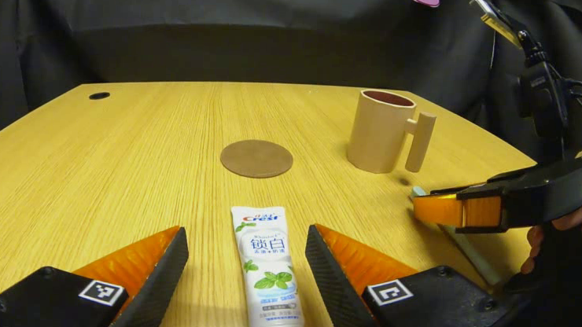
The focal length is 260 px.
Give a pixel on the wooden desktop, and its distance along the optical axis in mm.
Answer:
[80, 180], 214 mm

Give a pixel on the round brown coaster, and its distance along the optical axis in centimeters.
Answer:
[256,157], 31.7 centimeters

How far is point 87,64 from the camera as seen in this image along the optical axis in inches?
18.88

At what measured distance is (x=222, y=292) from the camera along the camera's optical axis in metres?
0.154

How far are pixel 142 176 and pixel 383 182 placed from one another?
286mm

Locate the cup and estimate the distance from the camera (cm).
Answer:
(384, 130), 28.0 cm

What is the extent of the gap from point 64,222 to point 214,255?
0.495 feet

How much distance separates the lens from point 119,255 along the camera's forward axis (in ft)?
0.316

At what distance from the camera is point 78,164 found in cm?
23.4

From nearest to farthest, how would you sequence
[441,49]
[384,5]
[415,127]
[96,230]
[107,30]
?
1. [96,230]
2. [415,127]
3. [107,30]
4. [384,5]
5. [441,49]

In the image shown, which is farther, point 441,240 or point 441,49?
point 441,49

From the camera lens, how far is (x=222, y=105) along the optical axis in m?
0.474

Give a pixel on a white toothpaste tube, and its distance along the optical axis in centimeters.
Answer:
(267,277), 15.2 centimeters

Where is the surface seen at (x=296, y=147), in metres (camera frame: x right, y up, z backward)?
(0.008, 0.026, -0.358)

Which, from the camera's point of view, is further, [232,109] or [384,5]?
[384,5]

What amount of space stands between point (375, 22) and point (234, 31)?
432mm

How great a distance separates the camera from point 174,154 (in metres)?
0.300

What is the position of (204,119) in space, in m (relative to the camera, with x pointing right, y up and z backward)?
(-0.148, 0.086, -0.410)

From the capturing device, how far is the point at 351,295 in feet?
0.283

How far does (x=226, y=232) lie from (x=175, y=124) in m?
0.256

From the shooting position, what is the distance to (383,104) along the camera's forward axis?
10.40 inches
